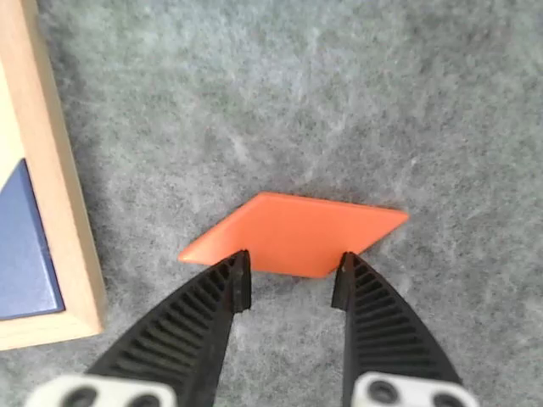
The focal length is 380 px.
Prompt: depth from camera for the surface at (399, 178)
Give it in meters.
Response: 0.130 meters.

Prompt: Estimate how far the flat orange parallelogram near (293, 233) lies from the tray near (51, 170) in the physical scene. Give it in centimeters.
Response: 7.6 centimeters.

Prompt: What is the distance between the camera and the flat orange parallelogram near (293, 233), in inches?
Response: 4.9 inches.

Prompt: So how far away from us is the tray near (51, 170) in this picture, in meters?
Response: 0.115 meters.

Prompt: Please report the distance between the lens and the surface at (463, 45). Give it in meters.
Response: 0.124 meters.

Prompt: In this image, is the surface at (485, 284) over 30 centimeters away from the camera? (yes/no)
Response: No.

